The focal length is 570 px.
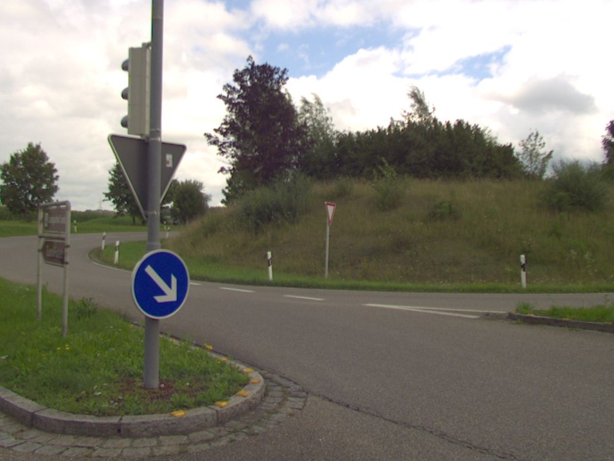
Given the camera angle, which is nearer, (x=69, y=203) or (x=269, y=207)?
(x=69, y=203)

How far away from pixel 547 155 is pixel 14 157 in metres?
48.2

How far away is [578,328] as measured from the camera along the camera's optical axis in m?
9.65

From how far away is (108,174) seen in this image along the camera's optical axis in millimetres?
71068

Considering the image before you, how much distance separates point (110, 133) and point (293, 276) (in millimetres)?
17671

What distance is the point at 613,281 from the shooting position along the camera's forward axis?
17.9 m

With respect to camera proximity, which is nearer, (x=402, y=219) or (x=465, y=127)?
(x=402, y=219)

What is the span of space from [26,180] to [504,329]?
2179 inches

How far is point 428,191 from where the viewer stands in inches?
1141

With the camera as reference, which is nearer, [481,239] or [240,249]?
[481,239]

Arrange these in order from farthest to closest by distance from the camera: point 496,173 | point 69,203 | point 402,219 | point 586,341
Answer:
1. point 496,173
2. point 402,219
3. point 586,341
4. point 69,203

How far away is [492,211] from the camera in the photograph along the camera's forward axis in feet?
83.1

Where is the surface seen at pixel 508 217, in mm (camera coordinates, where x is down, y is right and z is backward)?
(-547, 8664, -25397)

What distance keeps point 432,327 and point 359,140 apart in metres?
32.8

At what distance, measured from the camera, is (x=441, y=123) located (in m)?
37.6

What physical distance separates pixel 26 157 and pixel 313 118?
32499 mm

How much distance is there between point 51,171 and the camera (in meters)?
57.4

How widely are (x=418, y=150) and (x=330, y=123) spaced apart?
296 inches

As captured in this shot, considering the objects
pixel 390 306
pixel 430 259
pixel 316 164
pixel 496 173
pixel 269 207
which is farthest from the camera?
pixel 316 164

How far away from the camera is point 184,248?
99.7 ft

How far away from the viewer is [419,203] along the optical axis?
27.0 meters

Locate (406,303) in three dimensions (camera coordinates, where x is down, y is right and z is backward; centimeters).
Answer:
(167, 234, -1380)

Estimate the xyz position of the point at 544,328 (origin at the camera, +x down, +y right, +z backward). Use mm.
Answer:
(1535, 3795, -9477)
